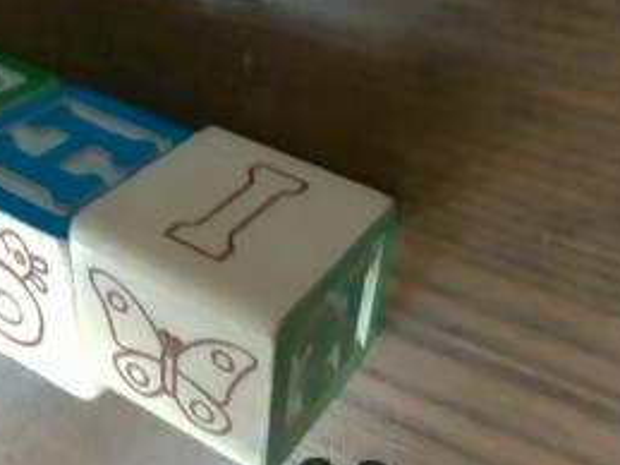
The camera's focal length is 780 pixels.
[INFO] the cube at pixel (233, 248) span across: 4 centimetres
